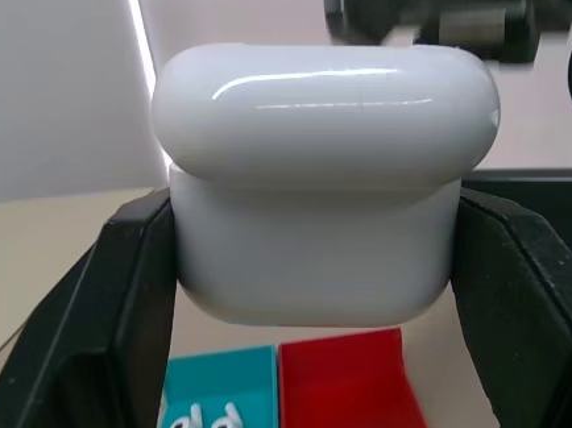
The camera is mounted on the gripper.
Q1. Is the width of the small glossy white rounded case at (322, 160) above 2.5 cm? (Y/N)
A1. Y

